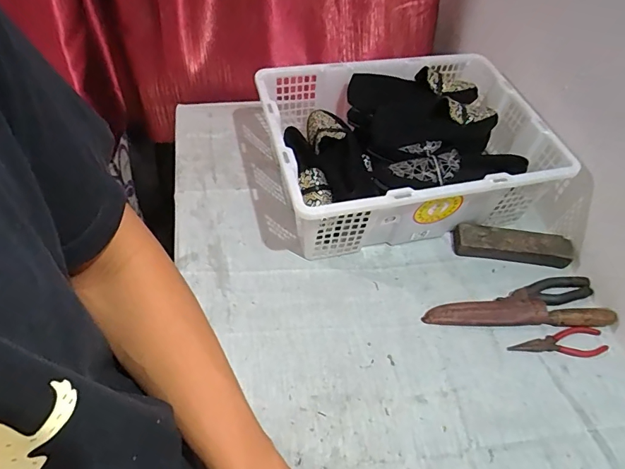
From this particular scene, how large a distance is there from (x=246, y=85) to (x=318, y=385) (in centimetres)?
70.1

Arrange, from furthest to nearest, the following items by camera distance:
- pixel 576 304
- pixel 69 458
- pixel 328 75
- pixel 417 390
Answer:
pixel 328 75 → pixel 576 304 → pixel 417 390 → pixel 69 458

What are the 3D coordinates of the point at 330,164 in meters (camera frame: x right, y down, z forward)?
(0.033, -0.127, 0.785)

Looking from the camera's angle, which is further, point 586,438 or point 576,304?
point 576,304

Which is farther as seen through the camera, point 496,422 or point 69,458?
point 496,422

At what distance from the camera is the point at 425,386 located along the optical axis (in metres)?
0.623

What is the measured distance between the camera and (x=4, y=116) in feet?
0.729

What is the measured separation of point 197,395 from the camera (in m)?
0.344

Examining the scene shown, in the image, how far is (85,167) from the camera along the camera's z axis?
0.296 m

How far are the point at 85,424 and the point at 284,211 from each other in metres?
0.591

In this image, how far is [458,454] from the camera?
571 mm

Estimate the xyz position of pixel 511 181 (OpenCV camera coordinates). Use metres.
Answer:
(0.303, -0.080, 0.662)

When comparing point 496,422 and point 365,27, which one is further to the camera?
point 365,27

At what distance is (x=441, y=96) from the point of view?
31.03 inches

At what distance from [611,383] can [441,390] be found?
25.2 centimetres

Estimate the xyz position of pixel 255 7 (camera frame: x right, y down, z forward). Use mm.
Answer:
(-127, -505, 967)

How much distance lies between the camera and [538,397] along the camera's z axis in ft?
2.042

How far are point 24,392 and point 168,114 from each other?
36.31 inches

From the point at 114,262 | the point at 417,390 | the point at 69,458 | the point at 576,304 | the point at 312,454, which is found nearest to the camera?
the point at 69,458

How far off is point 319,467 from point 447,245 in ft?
1.411

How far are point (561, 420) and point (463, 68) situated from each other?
63.7 centimetres

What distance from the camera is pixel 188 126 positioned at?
0.914 meters

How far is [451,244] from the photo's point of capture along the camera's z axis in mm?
786
